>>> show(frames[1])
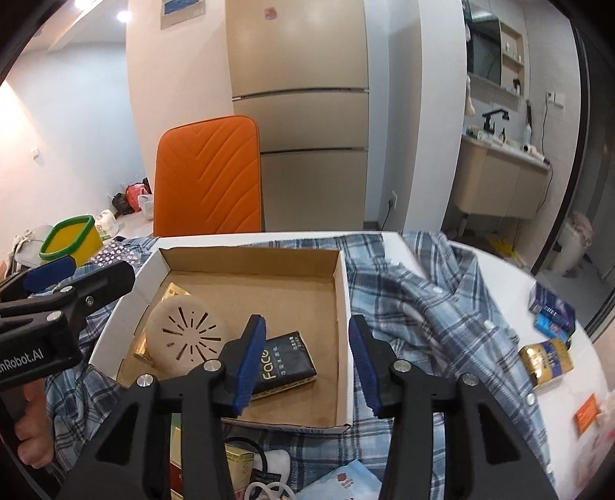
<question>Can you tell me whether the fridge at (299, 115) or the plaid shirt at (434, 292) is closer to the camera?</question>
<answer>the plaid shirt</answer>
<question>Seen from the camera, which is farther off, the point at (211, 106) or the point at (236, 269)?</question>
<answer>the point at (211, 106)</answer>
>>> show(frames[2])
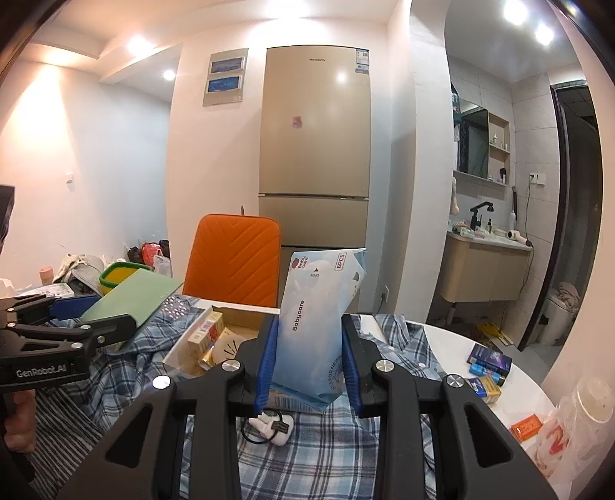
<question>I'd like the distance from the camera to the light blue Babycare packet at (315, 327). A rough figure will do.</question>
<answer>roughly 10 cm</answer>
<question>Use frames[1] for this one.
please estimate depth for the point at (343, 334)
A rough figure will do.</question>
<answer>roughly 20 cm</answer>
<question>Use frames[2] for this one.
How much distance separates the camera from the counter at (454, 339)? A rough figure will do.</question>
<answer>roughly 42 cm</answer>
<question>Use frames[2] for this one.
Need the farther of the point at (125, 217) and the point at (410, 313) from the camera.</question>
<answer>the point at (125, 217)</answer>
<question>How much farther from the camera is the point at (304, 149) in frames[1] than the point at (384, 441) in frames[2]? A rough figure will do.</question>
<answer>81 cm</answer>
